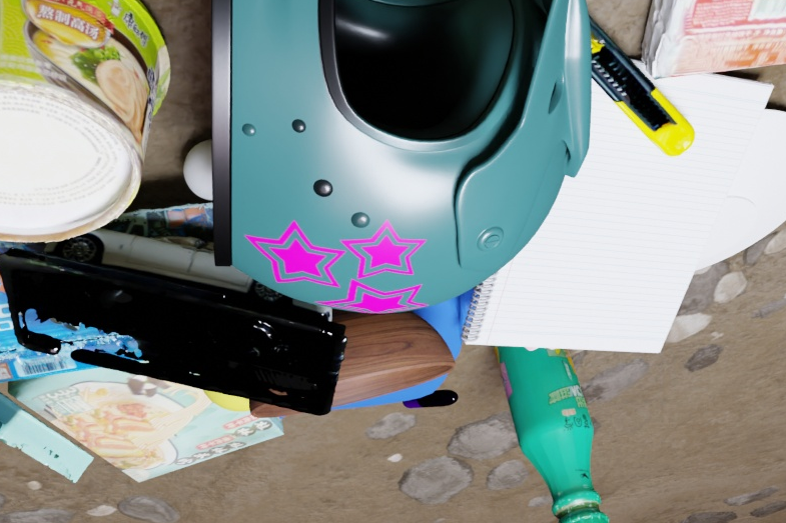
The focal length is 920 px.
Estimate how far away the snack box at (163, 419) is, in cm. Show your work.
Edges: (13, 382), (276, 438)
True size across the view ≈ 22.6 cm
Apparent size = √((276 - 13)² + (438 - 382)²) = 269 px
Depth = focal length · true size / apparent size = 920 · 22.6 / 269 = 77.3 cm
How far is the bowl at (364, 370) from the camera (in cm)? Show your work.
Edges: (250, 403), (454, 358)
True size across the view ≈ 15.1 cm
Apparent size = √((454 - 250)² + (403 - 358)²) = 209 px
Depth = focal length · true size / apparent size = 920 · 15.1 / 209 = 66.5 cm
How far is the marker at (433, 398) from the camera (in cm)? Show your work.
Edges: (402, 402), (458, 398)
True size across the view ≈ 5.3 cm
Apparent size = √((458 - 402)² + (402 - 398)²) = 56 px
Depth = focal length · true size / apparent size = 920 · 5.3 / 56 = 87.1 cm
